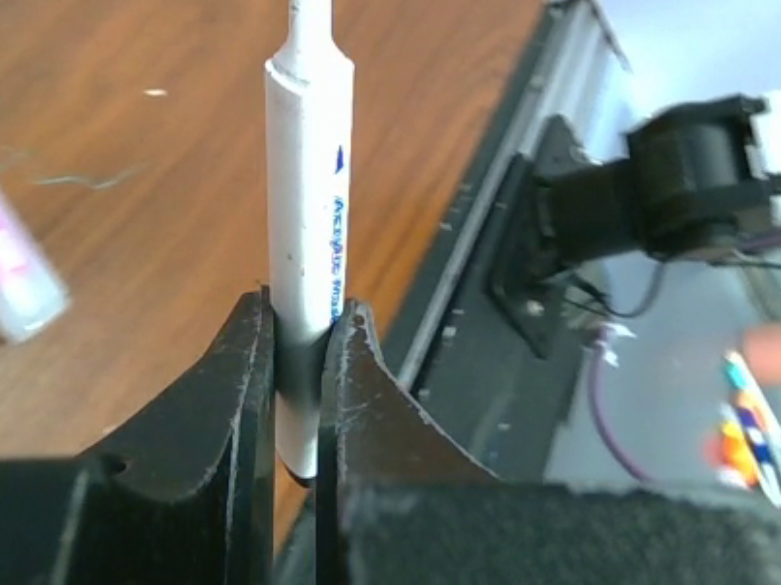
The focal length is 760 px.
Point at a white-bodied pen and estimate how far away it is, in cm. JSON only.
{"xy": [307, 72], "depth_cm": 10.1}
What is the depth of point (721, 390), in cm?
72.1
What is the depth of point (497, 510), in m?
0.032
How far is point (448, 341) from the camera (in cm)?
41.0
